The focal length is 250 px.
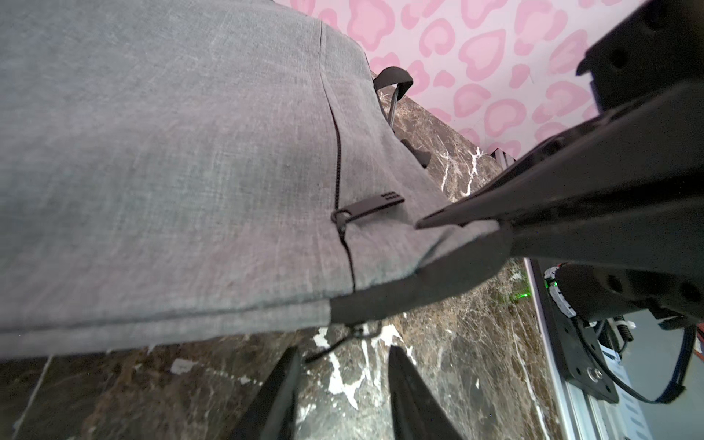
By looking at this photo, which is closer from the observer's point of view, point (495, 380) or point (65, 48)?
point (65, 48)

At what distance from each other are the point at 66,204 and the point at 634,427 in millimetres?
464

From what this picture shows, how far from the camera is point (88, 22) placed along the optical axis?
13.3cm

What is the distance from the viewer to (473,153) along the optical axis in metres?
0.450

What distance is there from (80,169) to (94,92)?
0.177 feet

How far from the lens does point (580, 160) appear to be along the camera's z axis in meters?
0.069

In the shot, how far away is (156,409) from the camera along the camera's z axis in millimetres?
112

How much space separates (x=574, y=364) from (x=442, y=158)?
27.7 centimetres

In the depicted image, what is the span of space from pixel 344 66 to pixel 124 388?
26.4 centimetres

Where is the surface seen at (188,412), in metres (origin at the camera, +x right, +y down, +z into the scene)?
(-0.074, 0.086, 0.116)

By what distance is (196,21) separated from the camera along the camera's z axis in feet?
0.576

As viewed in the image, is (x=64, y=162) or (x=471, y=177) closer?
(x=64, y=162)

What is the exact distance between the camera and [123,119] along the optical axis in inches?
3.97

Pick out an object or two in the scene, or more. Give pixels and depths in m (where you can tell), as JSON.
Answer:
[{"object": "thin black zipper cord", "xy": [332, 347]}, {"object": "laptop bag", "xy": [172, 172], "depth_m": 0.088}]

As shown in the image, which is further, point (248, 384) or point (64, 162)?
point (248, 384)

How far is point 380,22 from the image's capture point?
452 millimetres

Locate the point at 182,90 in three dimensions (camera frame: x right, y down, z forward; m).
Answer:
(-0.083, -0.062, 0.126)

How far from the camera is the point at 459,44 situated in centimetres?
43.7
